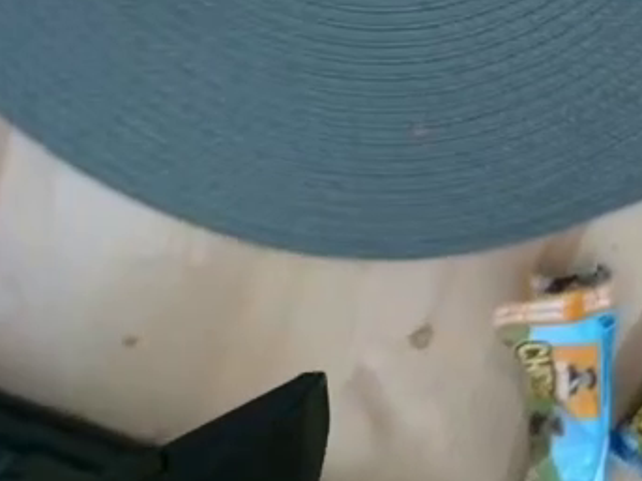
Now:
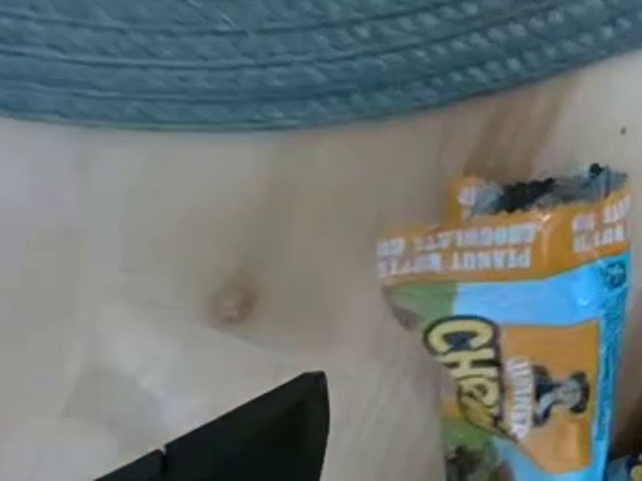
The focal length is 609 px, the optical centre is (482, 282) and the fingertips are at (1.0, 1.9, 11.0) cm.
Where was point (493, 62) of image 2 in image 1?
[545, 221]
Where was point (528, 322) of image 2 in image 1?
[565, 344]
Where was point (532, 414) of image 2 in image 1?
[568, 389]
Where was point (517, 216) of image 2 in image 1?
[559, 293]
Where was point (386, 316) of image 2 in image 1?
[497, 342]
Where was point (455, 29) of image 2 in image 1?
[527, 208]
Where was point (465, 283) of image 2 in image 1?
[534, 326]
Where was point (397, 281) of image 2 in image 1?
[502, 326]
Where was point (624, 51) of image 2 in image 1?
[611, 210]
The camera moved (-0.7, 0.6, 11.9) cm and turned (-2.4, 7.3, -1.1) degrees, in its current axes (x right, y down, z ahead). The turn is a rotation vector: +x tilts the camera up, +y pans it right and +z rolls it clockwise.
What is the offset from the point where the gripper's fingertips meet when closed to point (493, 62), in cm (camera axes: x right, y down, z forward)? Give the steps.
Match in image 1: (545, 221)
Lens distortion: small
Without the rotation = (545, 221) rotated by (2.4, -7.3, 1.1) degrees = (469, 196)
Disparity in y = 196 − 62 = 134 px
Pixels from centre = 196 − 282 = -86 px
Depth = (focal length × move down − pixels from centre × move ahead) / disparity = (609 × 0.6 − (-86) × 11.9) / 134 = (365.4 − (-1023.4)) / 134 = 1388.8 / 134 = 10.4 cm
Right of the camera = (x − centre x) × depth / focal length = (493 − 482) × 10.4 / 609 = 0.2 cm
Down from the camera = (y − centre y) × depth / focal length = (62 − 282) × 10.4 / 609 = -3.8 cm
Offset = (right, down, depth) − fingertips = (0.2, -3.8, 10.4) − (1.0, 1.9, 11.0) = (-0.8, -5.7, -0.6) cm
If I closed now, would that point be between the fingertips? no
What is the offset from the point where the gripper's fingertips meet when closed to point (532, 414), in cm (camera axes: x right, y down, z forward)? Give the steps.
Match in image 1: (568, 389)
Lens distortion: small
Without the rotation = (568, 389) rotated by (2.4, -7.3, 1.1) degrees = (488, 363)
Disparity in y = 363 − 414 = -51 px
Pixels from centre = 363 − 282 = 81 px
Depth = (focal length × move down − pixels from centre × move ahead) / disparity = (609 × 0.6 − 81 × 11.9) / (-51) = (365.4 − 963.9) / (-51) = -598.5 / (-51) = 11.7 cm
Right of the camera = (x − centre x) × depth / focal length = (532 − 482) × 11.7 / 609 = 1.0 cm
Down from the camera = (y − centre y) × depth / focal length = (414 − 282) × 11.7 / 609 = 2.5 cm
Offset = (right, down, depth) − fingertips = (1.0, 2.5, 11.7) − (1.0, 1.9, 11.0) = (0.0, 0.6, 0.7) cm
If I closed now, would that point be between the fingertips? yes
